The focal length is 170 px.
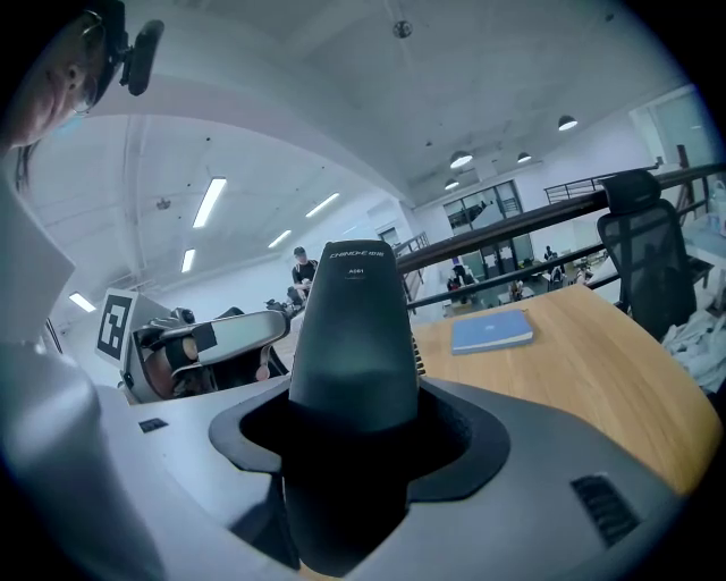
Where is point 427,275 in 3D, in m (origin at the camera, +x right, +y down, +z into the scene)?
(1.453, -0.349, 3.609)

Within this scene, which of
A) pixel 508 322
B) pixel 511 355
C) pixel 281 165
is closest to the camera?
pixel 511 355

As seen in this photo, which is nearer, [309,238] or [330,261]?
[330,261]

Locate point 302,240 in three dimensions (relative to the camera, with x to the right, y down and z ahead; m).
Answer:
(-2.010, -1.758, 5.597)

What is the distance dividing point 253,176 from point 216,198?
1.333 meters

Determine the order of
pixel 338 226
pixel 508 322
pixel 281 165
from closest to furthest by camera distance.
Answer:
pixel 508 322
pixel 281 165
pixel 338 226

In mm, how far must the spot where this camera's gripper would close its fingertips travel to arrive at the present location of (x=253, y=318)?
87

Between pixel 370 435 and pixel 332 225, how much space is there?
18.594ft

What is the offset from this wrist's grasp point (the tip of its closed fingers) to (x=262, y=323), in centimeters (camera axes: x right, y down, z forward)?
(-7.2, -2.6, 2.0)

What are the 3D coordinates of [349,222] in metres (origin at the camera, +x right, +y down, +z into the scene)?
(-0.337, -2.116, 5.103)

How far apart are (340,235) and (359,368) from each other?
5.488 meters

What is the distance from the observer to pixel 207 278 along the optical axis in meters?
4.009

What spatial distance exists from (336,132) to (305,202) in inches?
149.70

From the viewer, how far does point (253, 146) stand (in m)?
2.084

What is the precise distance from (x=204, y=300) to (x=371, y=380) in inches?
229.65

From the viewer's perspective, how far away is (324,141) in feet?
3.936

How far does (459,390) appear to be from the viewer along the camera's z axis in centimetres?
7.2

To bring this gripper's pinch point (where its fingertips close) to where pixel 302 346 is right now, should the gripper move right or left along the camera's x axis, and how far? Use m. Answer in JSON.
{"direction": "left", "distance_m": 0.025}

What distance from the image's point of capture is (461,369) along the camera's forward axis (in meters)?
0.368

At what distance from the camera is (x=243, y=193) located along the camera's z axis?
123.16 inches

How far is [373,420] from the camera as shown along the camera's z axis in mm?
69

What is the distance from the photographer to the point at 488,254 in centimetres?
563.6

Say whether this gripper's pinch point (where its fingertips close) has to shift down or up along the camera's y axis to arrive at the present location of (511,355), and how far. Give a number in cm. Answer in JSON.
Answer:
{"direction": "down", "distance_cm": 10.1}

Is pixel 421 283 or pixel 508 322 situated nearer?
pixel 508 322

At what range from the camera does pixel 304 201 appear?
183.41 inches

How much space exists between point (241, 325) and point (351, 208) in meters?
5.536

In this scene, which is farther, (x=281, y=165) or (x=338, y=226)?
(x=338, y=226)
